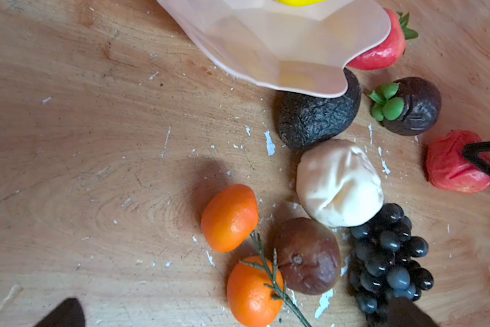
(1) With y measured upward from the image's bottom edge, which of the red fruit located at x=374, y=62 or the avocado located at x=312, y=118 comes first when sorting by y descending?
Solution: The red fruit
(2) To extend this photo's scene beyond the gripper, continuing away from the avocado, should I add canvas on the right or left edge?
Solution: Left
